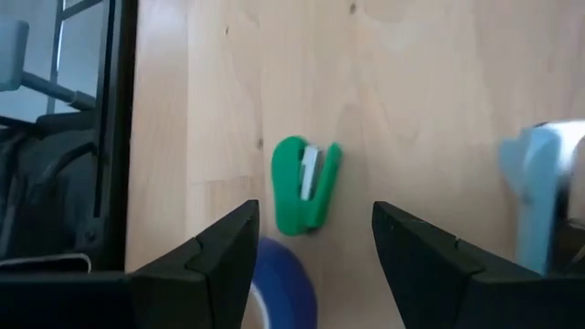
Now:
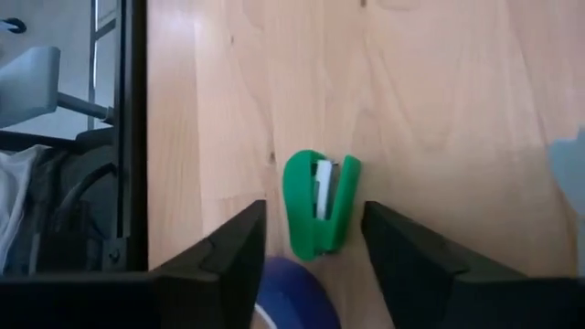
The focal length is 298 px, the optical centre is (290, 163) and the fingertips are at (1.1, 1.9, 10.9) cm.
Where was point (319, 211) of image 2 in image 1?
[304, 192]
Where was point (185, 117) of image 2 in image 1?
[173, 103]
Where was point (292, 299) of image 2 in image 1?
[276, 271]
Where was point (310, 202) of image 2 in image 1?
[296, 184]
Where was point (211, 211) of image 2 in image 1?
[196, 194]
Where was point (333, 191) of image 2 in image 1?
[317, 175]
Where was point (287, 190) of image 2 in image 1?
[275, 175]
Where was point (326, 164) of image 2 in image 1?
[313, 150]
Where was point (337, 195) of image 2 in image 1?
[321, 178]
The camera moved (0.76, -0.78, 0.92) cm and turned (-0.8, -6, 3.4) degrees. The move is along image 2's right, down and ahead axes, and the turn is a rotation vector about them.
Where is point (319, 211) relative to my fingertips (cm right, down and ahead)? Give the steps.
In image 1: (304, 192)
Lens distortion: small
Corrected for the turn = (304, 192) rotated by (0.8, 6, -3.4) degrees = (337, 186)
Parallax in y = 186 - 211 = -25 px
Pixels from centre = 186 - 163 = 23 px
Depth = (focal length * move down - pixels from centre * move ahead) / parallax = (298 * (-0.78) - 23 * 0.92) / (-25) = (-232.44 - 21.16) / (-25) = -253.6 / (-25) = 10.1 cm
Right of the camera = (x - centre x) * depth / focal length = (319 - 290) * 10.1 / 298 = 1.0 cm
Down from the camera = (y - centre y) * depth / focal length = (211 - 163) * 10.1 / 298 = 1.6 cm
From the fingertips = (right, down, depth) - fingertips = (1.0, 1.6, 10.1) - (1.1, 1.9, 10.9) = (-0.1, -0.3, -0.8) cm
Between the fingers? yes
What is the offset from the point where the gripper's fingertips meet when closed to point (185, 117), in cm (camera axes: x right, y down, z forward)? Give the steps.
In image 1: (173, 103)
Lens distortion: small
Corrected for the turn = (173, 103) rotated by (0.8, 6, -3.4) degrees = (204, 107)
Parallax in x = 204 - 185 = 19 px
Pixels from centre = 204 - 290 = -86 px
Depth = (focal length * move right - pixels from centre * move ahead) / parallax = (298 * 0.76 - (-86) * 0.92) / 19 = (226.48 - (-79.12)) / 19 = 305.6 / 19 = 16.1 cm
Right of the camera = (x - centre x) * depth / focal length = (185 - 290) * 16.1 / 298 = -5.7 cm
Down from the camera = (y - centre y) * depth / focal length = (117 - 163) * 16.1 / 298 = -2.5 cm
From the fingertips = (right, down, depth) - fingertips = (-5.7, -2.5, 16.1) - (1.1, 1.9, 10.9) = (-6.8, -4.4, 5.2) cm
Between the fingers? no
